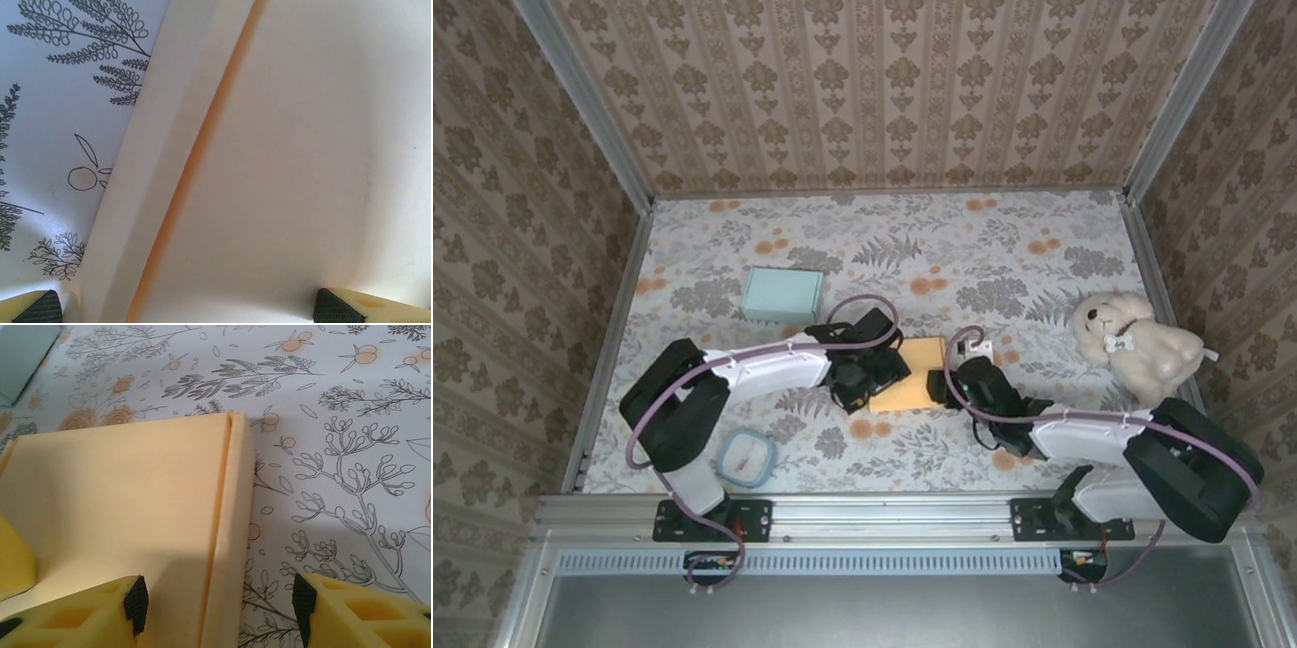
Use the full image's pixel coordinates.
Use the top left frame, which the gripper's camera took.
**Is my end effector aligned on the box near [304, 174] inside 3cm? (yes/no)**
no

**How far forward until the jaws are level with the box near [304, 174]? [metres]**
0.022m.

